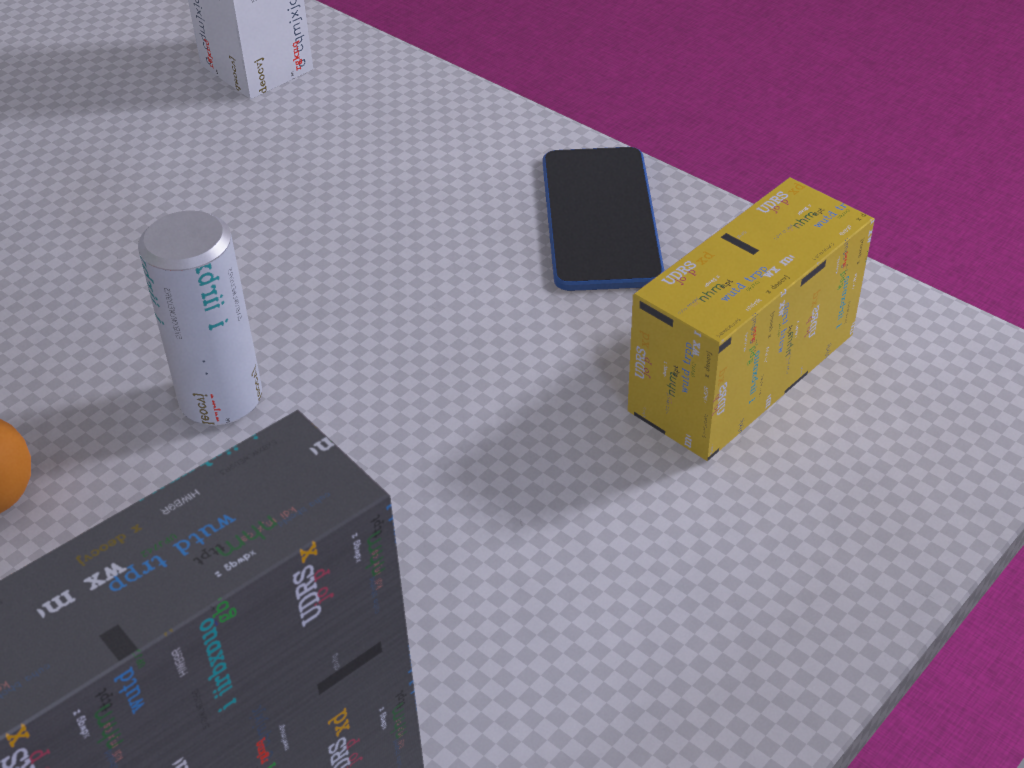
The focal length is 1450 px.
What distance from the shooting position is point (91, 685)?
44.0 centimetres

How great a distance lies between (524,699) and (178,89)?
65.0 cm

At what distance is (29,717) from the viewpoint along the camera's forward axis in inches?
16.95

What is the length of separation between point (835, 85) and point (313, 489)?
2.55 metres

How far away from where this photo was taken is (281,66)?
1.18 meters

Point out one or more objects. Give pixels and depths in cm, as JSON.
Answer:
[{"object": "phone", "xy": [600, 219], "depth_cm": 103.8}]

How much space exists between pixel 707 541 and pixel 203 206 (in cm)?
47.1

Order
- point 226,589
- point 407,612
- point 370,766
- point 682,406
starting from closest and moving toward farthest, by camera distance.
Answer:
point 226,589
point 370,766
point 407,612
point 682,406

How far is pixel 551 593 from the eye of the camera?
0.81 meters

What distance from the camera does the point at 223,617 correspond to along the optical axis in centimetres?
46.6

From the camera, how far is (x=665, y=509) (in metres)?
0.85

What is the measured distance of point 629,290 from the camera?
994 millimetres

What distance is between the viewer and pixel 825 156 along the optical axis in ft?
8.85

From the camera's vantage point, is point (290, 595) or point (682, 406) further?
point (682, 406)

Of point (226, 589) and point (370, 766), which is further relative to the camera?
point (370, 766)

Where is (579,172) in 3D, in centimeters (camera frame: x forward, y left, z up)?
(107.9, -5.0, 15.7)

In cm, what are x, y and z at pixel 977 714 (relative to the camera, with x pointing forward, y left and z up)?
(183.7, -58.8, -41.8)

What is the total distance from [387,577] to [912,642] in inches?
14.88
